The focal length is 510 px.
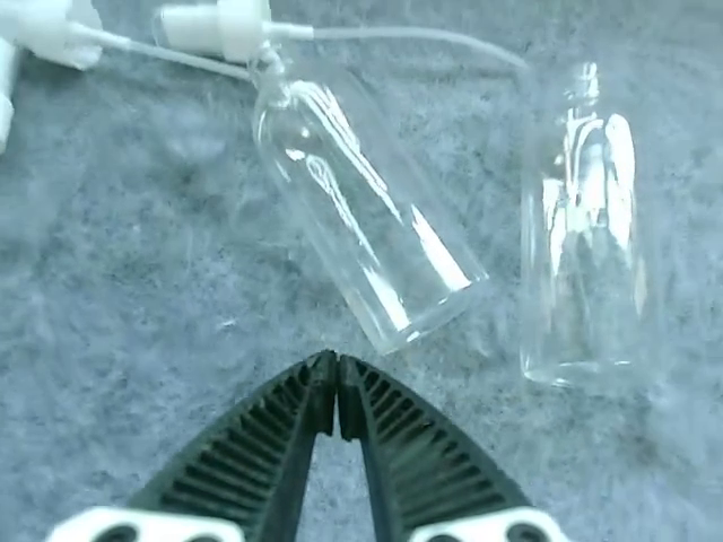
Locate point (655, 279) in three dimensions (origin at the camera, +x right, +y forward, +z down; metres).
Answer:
(0.105, 0.190, 0.003)

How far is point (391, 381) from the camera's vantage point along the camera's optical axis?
0.116 m

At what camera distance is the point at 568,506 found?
164mm

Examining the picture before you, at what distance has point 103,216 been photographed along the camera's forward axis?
0.588 ft

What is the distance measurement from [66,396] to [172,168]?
3.33 inches

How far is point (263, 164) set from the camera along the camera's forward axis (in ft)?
0.624

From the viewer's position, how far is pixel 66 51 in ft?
0.600

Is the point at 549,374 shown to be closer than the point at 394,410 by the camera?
No

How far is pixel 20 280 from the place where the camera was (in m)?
0.170

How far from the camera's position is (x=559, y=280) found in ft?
0.612

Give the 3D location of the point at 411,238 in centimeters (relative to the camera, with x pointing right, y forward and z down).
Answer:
(1.4, 18.7, -1.2)

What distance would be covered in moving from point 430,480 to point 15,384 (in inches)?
5.65

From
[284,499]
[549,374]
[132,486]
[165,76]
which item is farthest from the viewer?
[165,76]

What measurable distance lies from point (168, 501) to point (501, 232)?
145 mm

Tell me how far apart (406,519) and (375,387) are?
0.038 meters

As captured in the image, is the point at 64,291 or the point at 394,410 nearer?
the point at 394,410

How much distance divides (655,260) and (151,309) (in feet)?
0.600

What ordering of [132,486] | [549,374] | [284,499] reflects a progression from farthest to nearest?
[549,374] → [132,486] → [284,499]

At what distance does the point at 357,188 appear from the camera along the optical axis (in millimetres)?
191

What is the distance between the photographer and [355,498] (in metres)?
0.159

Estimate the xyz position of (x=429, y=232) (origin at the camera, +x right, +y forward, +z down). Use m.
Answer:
(0.020, 0.188, -0.015)

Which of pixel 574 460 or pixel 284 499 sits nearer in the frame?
pixel 284 499

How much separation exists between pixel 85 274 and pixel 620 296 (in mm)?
188
